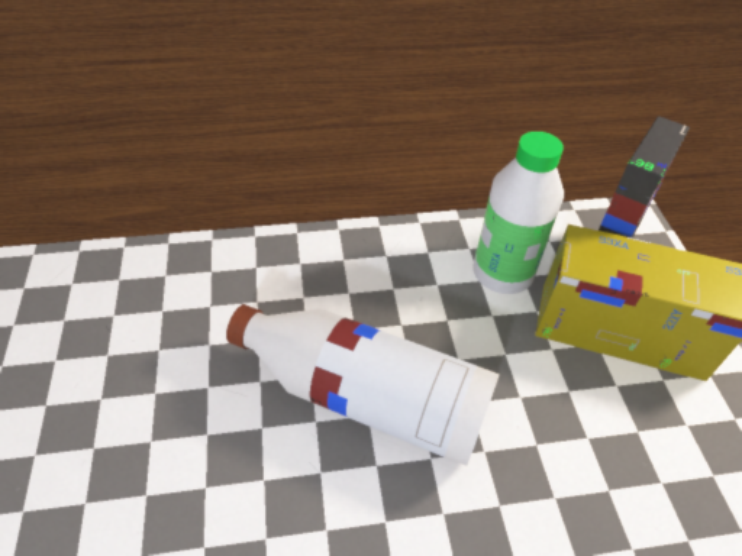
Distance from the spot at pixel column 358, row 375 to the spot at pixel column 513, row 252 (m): 0.166
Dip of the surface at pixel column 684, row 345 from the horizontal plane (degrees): 90
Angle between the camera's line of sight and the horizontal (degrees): 50
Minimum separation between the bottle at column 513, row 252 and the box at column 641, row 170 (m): 0.034
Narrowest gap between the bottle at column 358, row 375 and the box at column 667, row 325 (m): 0.075
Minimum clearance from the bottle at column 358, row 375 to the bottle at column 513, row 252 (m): 0.104
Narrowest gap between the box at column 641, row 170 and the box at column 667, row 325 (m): 0.006
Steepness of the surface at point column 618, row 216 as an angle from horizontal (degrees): 90
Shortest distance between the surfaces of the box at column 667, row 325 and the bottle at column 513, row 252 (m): 0.009
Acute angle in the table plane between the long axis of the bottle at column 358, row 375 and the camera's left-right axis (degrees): 23
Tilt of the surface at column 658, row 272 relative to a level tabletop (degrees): 0
